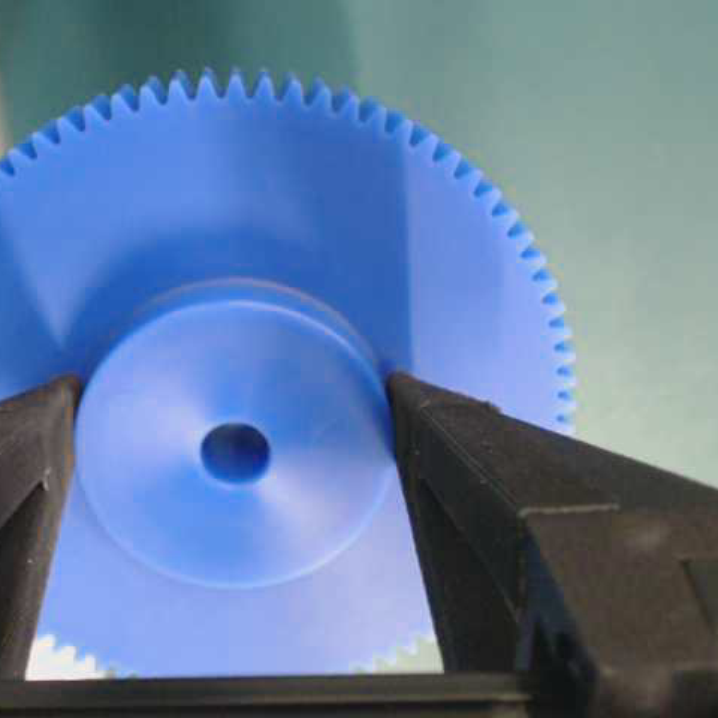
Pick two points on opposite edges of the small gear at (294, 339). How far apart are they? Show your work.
Physical span ≈ 8.7 cm
Edge pixels: (69, 498), (498, 195)
Apparent span = √((498 - 69)² + (498 - 195)²) = 525 px
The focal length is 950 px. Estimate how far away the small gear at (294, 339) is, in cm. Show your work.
Distance from the camera = focal length × physical span / apparent span = 950 × 8.7 / 525 = 15.7 cm
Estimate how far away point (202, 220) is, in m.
0.154
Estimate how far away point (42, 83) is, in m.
0.245
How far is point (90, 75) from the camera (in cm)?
24.5
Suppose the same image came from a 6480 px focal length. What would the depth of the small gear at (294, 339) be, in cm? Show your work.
Distance from the camera = focal length × physical span / apparent span = 6480 × 8.7 / 525 = 107.4 cm
